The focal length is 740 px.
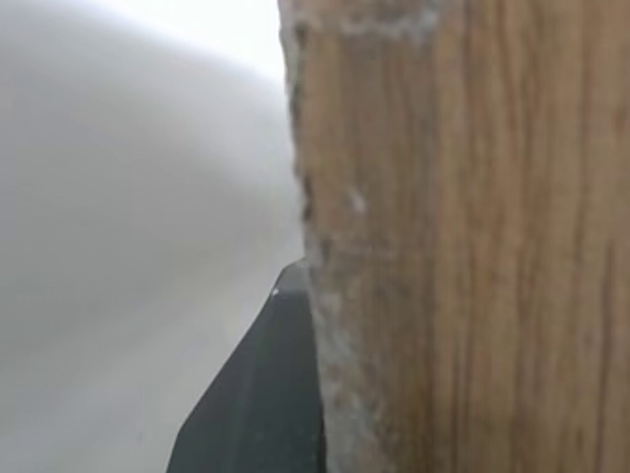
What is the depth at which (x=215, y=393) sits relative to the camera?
0.071m

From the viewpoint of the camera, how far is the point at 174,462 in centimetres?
6.7

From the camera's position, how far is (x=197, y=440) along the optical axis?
0.067 metres

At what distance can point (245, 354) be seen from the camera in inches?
2.92

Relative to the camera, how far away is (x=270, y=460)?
2.52 inches
